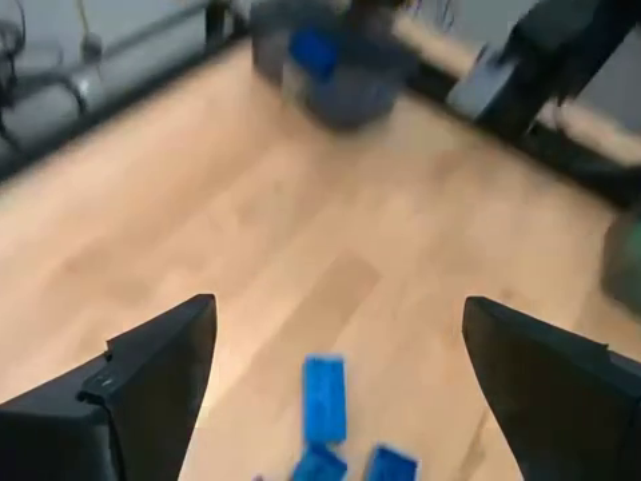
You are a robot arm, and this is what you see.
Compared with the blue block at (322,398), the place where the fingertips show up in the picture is higher.
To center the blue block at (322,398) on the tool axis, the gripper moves 0.9 cm to the right and 18.0 cm down.
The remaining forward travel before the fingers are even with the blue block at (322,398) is 18.8 cm.
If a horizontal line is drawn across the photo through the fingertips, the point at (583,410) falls below it.
